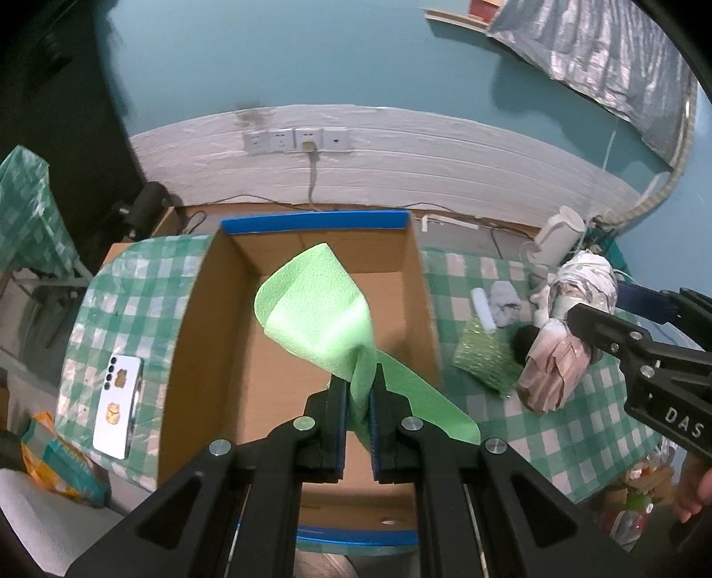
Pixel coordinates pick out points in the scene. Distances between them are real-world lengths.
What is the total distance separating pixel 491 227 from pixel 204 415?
1.09 m

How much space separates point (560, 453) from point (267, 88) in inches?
39.81

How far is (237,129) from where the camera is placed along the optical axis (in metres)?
0.68

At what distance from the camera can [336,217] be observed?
0.932ft

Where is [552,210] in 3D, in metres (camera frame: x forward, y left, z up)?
(0.835, -0.791, 0.355)

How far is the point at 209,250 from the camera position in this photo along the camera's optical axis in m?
0.27

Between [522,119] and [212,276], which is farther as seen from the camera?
[522,119]

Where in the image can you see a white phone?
(117, 407)

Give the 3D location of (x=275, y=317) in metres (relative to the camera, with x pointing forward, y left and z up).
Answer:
(0.098, 0.029, -0.007)

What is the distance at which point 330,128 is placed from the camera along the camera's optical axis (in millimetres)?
687

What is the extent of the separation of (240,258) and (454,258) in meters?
0.30

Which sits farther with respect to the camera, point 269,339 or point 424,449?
point 269,339

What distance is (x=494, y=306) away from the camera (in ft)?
1.11

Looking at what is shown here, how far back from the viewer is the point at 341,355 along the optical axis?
0.10m

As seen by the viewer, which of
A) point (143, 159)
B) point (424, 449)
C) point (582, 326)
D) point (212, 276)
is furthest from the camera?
point (143, 159)

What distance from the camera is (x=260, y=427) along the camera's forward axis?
27.1 cm

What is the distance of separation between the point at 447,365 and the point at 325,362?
0.26 metres

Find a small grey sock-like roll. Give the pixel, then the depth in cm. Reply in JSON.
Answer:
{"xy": [505, 303], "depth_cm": 32.5}

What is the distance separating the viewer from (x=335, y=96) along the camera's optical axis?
596 millimetres
